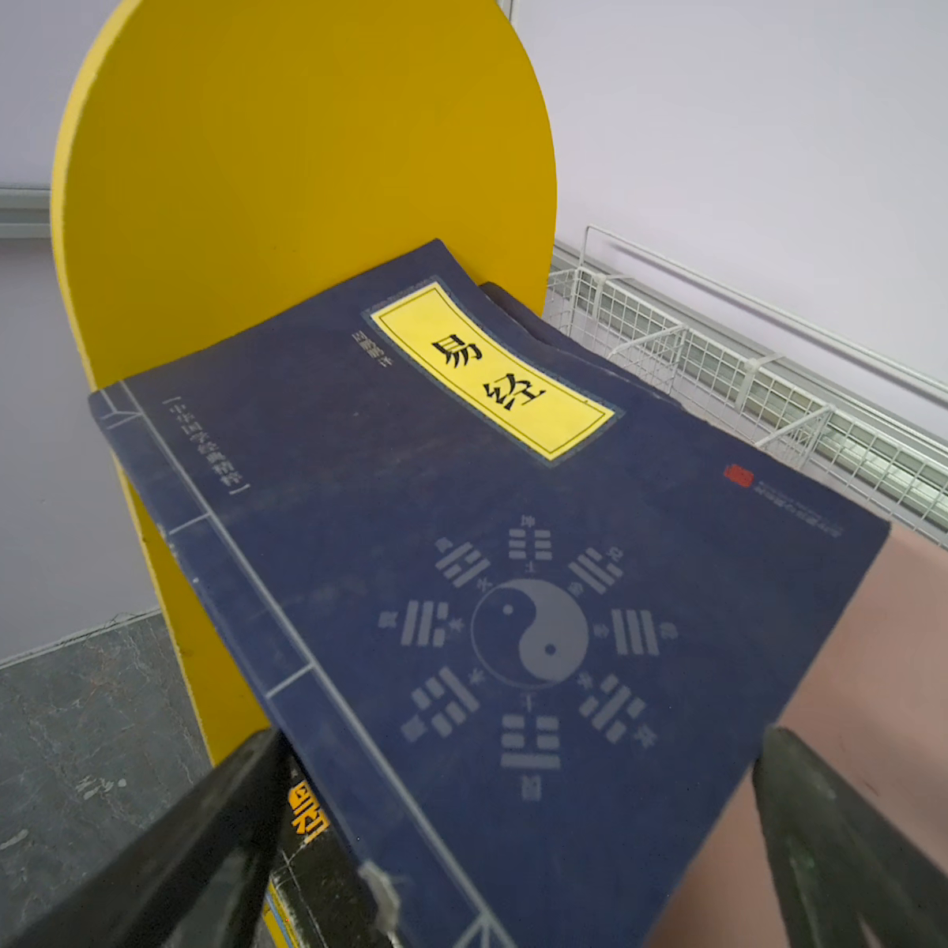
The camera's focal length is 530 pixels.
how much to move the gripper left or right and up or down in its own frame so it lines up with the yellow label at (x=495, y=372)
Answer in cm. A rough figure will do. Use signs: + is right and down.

[-1, -3]

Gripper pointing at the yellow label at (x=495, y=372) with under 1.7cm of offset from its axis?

No.

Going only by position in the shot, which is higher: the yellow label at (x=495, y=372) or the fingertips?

The yellow label at (x=495, y=372).

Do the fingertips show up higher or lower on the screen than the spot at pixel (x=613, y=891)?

Higher.

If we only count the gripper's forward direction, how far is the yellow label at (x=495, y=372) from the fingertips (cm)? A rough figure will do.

11

